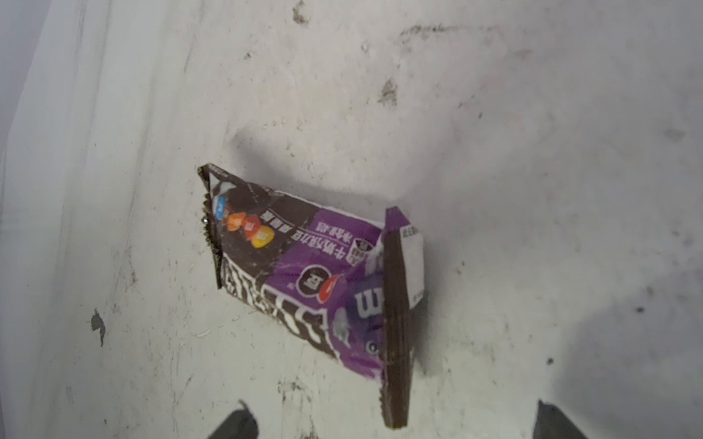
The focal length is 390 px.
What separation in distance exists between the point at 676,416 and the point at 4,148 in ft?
2.302

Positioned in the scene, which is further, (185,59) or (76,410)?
(76,410)

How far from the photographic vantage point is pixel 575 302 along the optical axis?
0.094 m

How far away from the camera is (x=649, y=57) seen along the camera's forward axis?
79mm

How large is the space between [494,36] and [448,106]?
0.022 meters

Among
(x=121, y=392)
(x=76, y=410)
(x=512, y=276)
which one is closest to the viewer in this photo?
(x=512, y=276)

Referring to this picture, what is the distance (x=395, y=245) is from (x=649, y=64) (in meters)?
0.073

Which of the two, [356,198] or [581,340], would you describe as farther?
[356,198]

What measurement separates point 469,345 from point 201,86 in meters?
0.177

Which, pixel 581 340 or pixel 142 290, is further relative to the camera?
pixel 142 290

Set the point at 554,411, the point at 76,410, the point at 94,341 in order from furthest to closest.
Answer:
the point at 76,410 → the point at 94,341 → the point at 554,411

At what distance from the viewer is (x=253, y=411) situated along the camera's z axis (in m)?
0.195

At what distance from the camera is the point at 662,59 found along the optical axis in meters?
0.078

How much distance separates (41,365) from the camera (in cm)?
47.8

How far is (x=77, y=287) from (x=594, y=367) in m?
0.409

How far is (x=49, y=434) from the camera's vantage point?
471mm

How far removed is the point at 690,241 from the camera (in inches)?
3.04

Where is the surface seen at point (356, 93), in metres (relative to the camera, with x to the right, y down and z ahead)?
(0.002, -0.043, 0.138)

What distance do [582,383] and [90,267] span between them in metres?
0.367

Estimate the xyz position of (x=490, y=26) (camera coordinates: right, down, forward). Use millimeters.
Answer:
(39, -51, 103)

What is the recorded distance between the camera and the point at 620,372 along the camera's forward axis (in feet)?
0.290

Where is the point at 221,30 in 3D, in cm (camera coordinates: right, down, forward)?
(-6.2, -8.6, 19.2)

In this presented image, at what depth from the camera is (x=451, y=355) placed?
0.119m
